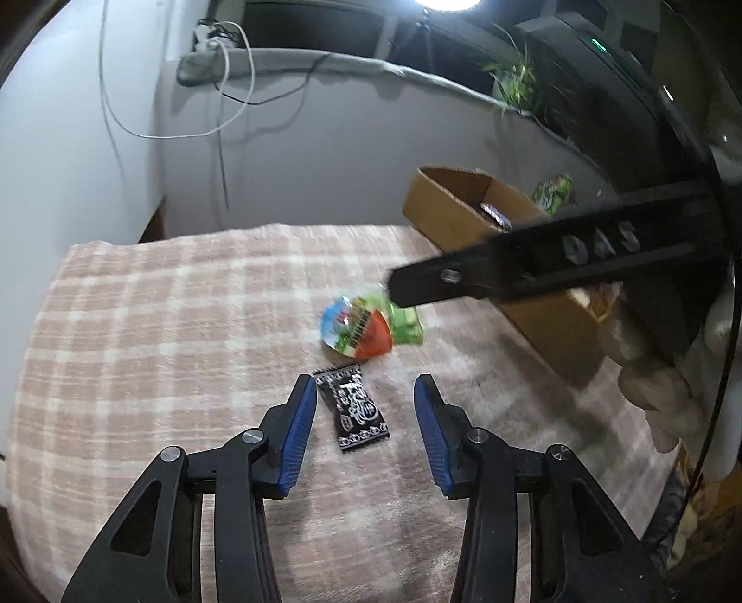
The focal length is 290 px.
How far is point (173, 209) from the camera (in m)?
0.522
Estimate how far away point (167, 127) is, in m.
0.383
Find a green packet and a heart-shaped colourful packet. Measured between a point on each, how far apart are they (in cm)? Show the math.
Green packet: at (408, 320), depth ~ 19.8 cm
Heart-shaped colourful packet: at (355, 330), depth ~ 16.9 cm
Gap in the image plane ~ 3.6 cm
Depth gap = 19.8 - 16.9 = 2.9 cm
Distance = sqrt(gap in the image plane**2 + depth gap**2) = sqrt(3.6**2 + 2.9**2) = 4.6 cm
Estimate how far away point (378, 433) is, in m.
0.140
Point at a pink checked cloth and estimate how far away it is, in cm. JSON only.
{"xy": [163, 325], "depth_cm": 15.4}
